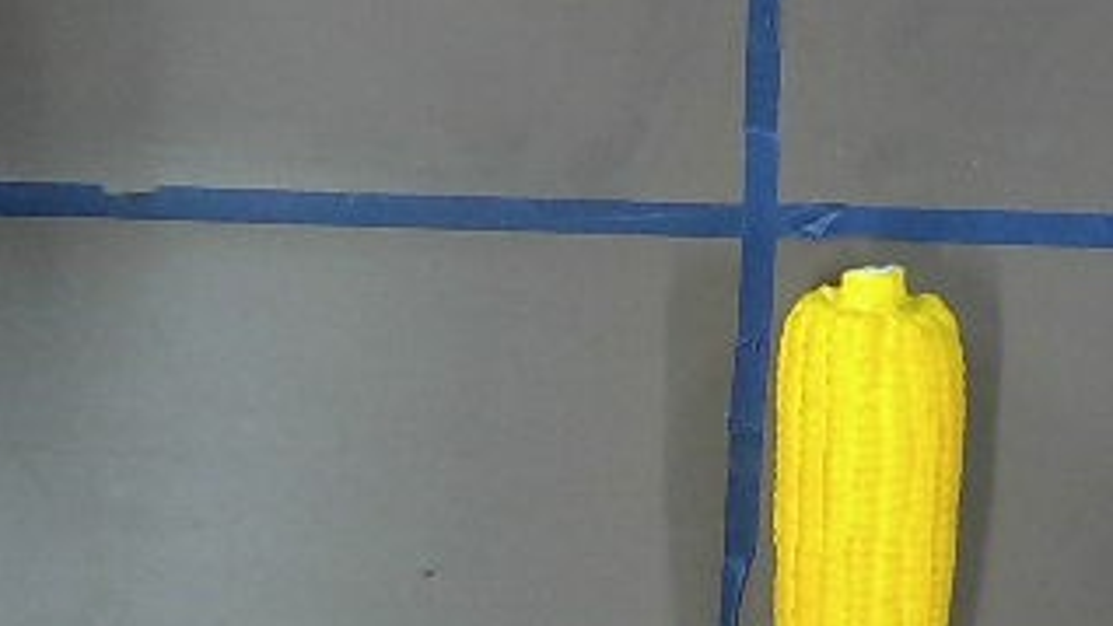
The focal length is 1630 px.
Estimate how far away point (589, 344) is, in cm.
47.0
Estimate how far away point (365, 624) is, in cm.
48.2
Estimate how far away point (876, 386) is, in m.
0.425
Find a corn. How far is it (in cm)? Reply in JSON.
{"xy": [873, 389], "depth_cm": 42.5}
